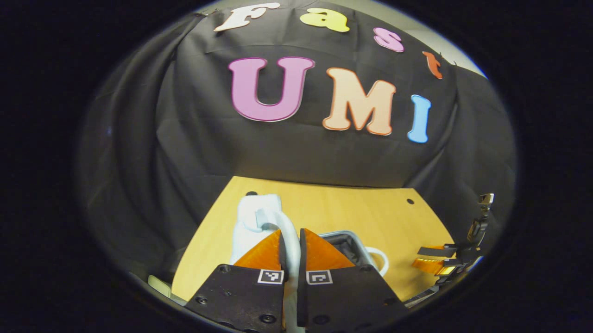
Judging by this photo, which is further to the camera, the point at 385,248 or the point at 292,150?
the point at 292,150

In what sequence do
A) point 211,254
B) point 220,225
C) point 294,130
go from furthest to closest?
point 294,130, point 220,225, point 211,254

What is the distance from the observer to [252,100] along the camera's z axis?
1.563 feet

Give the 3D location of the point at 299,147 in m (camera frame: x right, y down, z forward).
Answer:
(0.017, -0.102, 0.601)

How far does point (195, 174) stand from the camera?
0.638 metres

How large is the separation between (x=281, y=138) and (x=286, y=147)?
47 millimetres

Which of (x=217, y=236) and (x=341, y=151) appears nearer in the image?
(x=217, y=236)

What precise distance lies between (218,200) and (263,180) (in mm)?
245

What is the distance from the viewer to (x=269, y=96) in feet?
1.553

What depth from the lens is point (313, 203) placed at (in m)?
0.594

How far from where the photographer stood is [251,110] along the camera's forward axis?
1.641ft

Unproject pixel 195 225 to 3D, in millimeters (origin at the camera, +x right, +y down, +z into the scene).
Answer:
(-635, 401, 716)

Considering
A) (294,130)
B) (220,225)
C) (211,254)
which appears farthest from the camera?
(294,130)

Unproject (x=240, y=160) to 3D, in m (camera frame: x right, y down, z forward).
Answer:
(-0.248, -0.045, 0.632)

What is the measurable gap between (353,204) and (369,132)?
36.1 centimetres

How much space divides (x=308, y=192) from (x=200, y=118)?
1.986ft

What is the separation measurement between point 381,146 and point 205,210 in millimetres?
1053

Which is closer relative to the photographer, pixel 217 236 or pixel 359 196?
pixel 217 236

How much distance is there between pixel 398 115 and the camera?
513 mm

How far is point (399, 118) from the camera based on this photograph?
20.49 inches

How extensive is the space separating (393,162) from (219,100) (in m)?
0.865

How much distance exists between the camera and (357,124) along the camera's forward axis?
1.783ft

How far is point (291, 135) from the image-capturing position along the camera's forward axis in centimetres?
56.8
